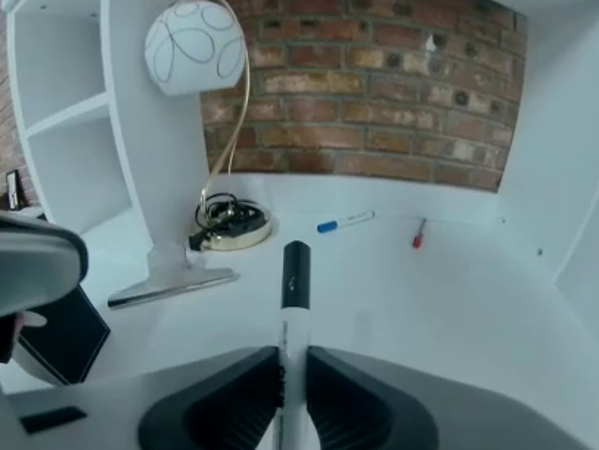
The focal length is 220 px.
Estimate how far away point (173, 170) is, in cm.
34.3
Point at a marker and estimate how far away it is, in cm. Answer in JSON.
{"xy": [366, 214], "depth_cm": 47.1}
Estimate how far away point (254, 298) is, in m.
0.275
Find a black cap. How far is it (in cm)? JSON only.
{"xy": [297, 251], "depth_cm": 13.1}
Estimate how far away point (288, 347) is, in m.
0.109
